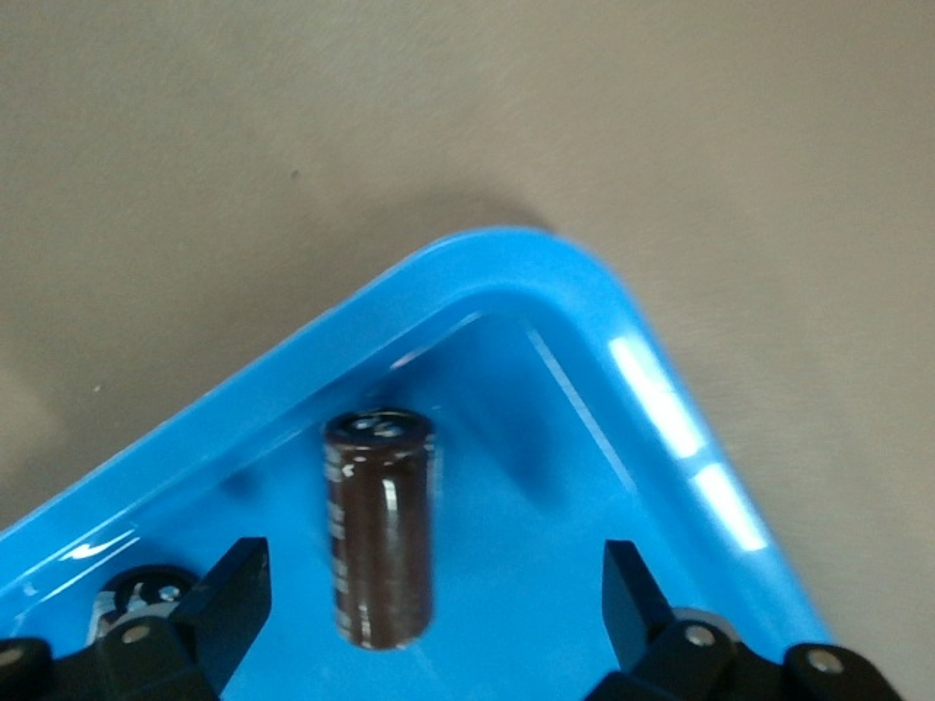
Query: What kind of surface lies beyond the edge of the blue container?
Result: A plain beige-brown surface
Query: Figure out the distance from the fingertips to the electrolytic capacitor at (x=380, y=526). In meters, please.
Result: Approximately 0.032 metres.
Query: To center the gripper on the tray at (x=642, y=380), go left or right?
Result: Right.
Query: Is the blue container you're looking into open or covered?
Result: It is open at the top, with no cover over it.
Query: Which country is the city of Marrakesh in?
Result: Marrakesh is in Morocco.
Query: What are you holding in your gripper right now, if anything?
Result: Nothing; the jaws are open
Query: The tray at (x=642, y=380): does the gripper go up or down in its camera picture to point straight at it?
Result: Up.
